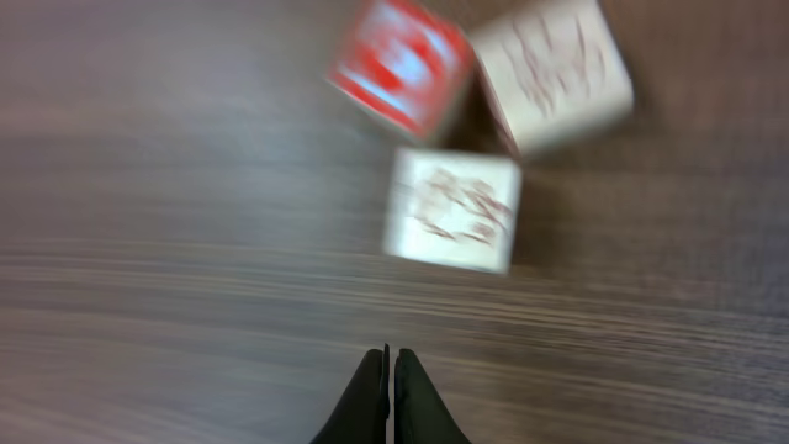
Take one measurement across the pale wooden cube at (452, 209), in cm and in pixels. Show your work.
Physical size ≈ 3.1 cm
Opposite edges: (446, 264), (460, 154)
Size in pixels = sqrt((460 - 446)^2 + (264 - 154)^2) = 111 px
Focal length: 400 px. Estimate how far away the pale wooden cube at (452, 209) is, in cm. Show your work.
Depth = focal length * physical size / size in pixels = 400 * 3.1 / 111 = 11.2 cm
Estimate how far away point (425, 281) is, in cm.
14.6
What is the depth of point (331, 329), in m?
0.16
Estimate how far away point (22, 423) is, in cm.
20.4
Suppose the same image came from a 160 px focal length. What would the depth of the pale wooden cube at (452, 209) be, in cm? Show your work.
Depth = focal length * physical size / size in pixels = 160 * 3.1 / 111 = 4.5 cm
